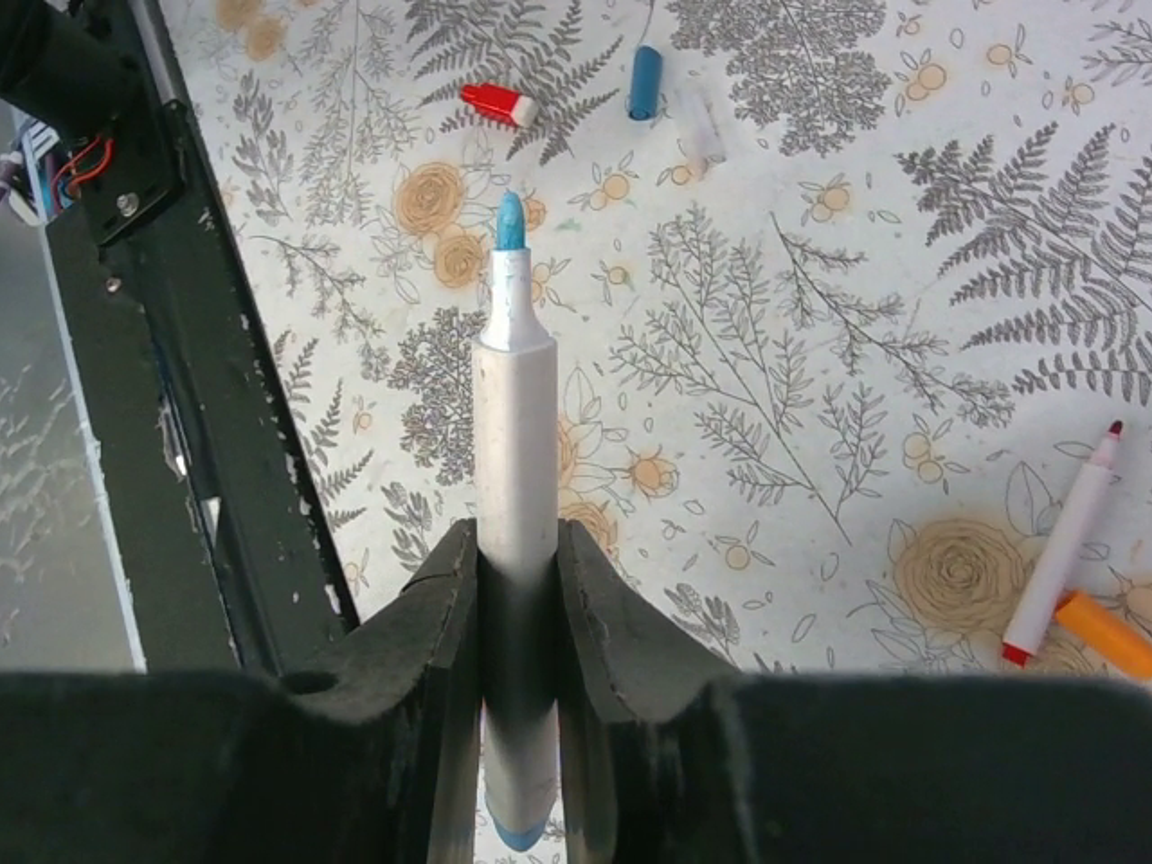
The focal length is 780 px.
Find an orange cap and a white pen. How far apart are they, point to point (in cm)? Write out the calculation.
Orange cap: at (1111, 634), depth ~ 24.4 cm
White pen: at (515, 405), depth ~ 11.1 cm
Offset in the image plane ~ 19.9 cm
Depth offset = 24.4 - 11.1 = 13.3 cm
Straight-line distance = sqrt(offset in the image plane**2 + depth offset**2) = sqrt(19.9**2 + 13.3**2) = 23.9 cm
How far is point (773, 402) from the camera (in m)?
0.308
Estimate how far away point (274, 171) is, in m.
0.438
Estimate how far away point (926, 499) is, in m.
0.280
